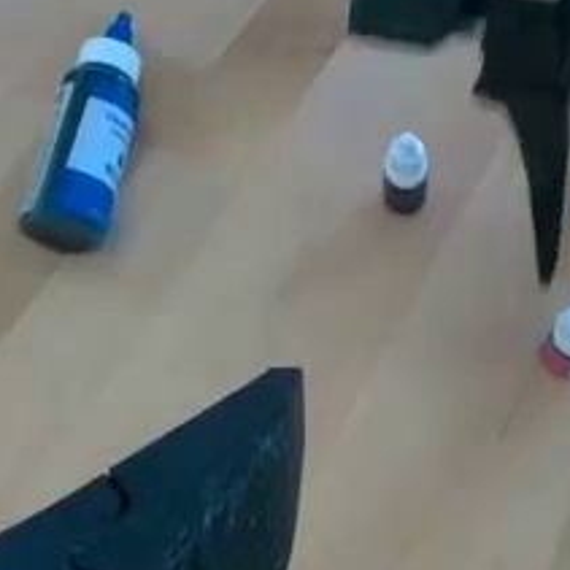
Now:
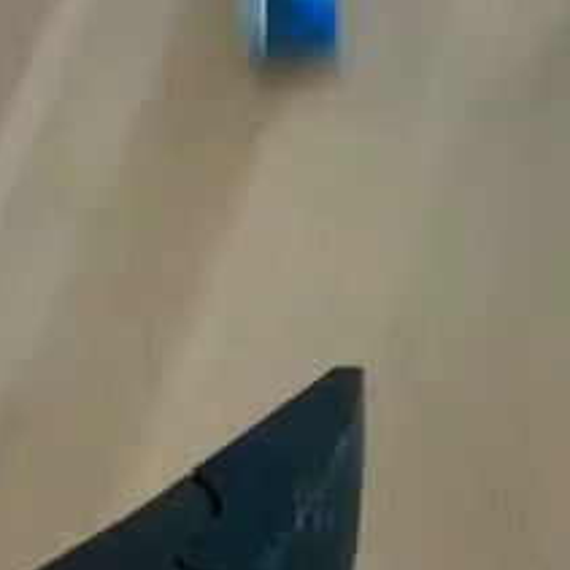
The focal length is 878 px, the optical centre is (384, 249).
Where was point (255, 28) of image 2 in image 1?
[30, 197]
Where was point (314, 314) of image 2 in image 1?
[22, 468]
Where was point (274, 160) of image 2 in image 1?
[30, 326]
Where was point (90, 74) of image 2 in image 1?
out of view
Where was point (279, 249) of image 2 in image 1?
[9, 404]
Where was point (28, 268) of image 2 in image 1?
out of view
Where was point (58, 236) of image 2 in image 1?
out of view
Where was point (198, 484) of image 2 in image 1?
on the gripper
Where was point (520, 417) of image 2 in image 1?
out of view
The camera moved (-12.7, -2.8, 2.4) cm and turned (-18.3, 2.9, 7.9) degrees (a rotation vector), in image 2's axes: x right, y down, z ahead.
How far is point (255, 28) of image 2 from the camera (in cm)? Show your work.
Match in image 1: (30, 197)
Lens distortion: small
Without the rotation = (30, 197) rotated by (18.3, -2.9, -7.9) degrees = (-73, -45)
Parallax in x = -73 - 255 = -328 px
Pixels from centre = -73 - 384 = -457 px
Depth = (focal length * move right - pixels from centre * move ahead) / parallax = (878 * (-12.7) - (-457) * 2.4) / (-328) = (-11150.6 - (-1096.8)) / (-328) = -10053.8 / (-328) = 30.7 cm
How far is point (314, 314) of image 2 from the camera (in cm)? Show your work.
Match in image 1: (22, 468)
Lens distortion: small
Without the rotation = (22, 468) rotated by (18.3, -2.9, -7.9) degrees = (-3, 235)
Parallax in x = -3 - 314 = -317 px
Pixels from centre = -3 - 384 = -387 px
Depth = (focal length * move right - pixels from centre * move ahead) / parallax = (878 * (-12.7) - (-387) * 2.4) / (-317) = (-11150.6 - (-928.8)) / (-317) = -10221.8 / (-317) = 32.2 cm
